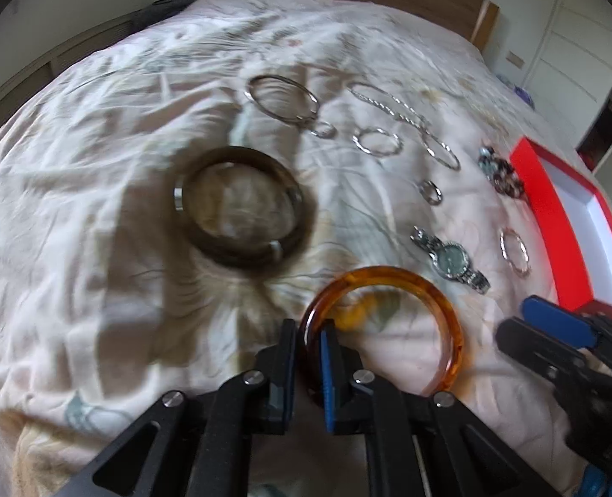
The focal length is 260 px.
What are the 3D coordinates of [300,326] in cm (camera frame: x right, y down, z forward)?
(-0.2, 3.4, 11.0)

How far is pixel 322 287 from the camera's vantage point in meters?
0.123

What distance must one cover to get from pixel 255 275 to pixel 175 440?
83mm

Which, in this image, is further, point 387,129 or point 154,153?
point 387,129

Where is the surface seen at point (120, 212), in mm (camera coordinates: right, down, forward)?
(-88, -18, 101)

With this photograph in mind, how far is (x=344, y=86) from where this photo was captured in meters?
0.242

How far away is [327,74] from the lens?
9.43 inches

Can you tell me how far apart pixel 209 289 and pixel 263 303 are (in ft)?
0.086

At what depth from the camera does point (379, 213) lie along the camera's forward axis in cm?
15.3

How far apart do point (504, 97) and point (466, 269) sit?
0.712m

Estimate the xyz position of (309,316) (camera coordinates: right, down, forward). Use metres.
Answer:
(0.002, 0.029, 0.111)

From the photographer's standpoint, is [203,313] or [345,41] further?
[345,41]

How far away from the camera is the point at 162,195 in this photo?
4.68 inches

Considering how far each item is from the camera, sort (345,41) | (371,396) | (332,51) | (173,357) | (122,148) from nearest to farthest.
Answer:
(371,396) < (173,357) < (122,148) < (332,51) < (345,41)

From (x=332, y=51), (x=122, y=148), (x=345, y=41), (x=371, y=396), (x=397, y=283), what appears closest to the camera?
(x=371, y=396)

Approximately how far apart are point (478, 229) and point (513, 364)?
0.095m

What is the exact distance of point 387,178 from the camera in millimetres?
172

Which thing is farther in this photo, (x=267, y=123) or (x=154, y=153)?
(x=267, y=123)

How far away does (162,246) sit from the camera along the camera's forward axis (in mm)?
111

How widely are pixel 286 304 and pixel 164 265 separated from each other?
5.9 cm

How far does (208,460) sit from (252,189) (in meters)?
0.132

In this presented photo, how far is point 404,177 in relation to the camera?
17.7cm

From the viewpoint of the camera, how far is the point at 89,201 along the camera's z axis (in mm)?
108
